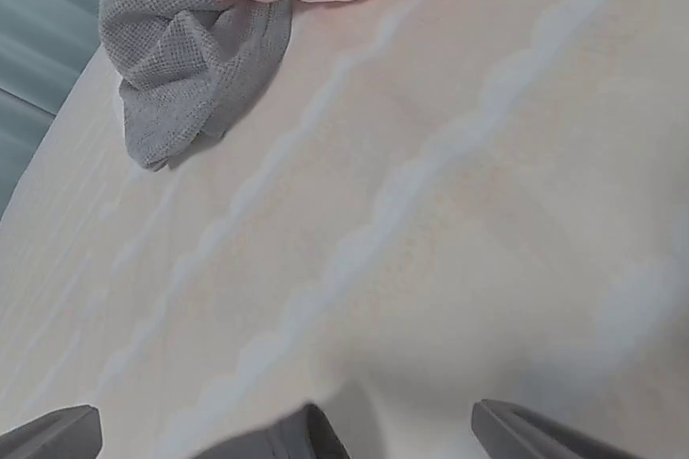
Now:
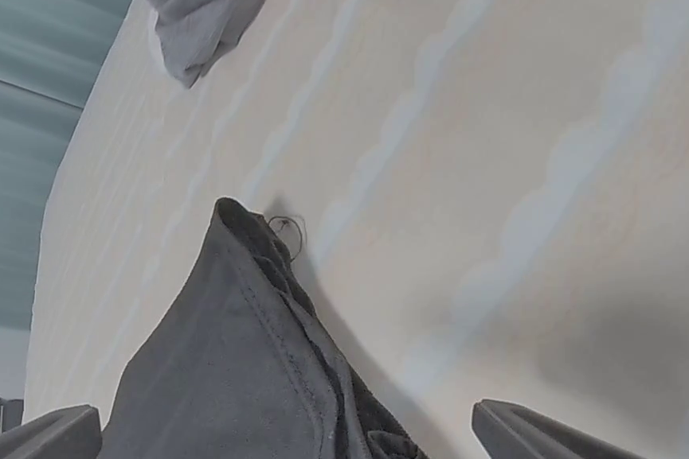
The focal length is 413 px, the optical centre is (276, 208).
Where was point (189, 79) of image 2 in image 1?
[153, 168]
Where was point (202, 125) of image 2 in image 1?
[161, 247]
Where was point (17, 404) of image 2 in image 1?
out of view
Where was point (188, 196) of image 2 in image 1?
[132, 346]
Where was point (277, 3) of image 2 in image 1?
[284, 105]
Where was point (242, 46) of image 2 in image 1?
[226, 151]
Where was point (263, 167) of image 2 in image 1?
[233, 387]
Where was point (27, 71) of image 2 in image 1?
[3, 69]
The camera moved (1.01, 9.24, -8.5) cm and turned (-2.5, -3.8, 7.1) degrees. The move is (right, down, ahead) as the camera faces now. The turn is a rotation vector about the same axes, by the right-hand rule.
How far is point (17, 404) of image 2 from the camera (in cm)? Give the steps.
Match in image 1: out of view, so can't triangulate
Depth ≈ 203.1 cm
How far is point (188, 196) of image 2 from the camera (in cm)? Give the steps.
Match in image 1: (132, 346)
Lens distortion: too large to triangulate
Depth ≈ 33.0 cm
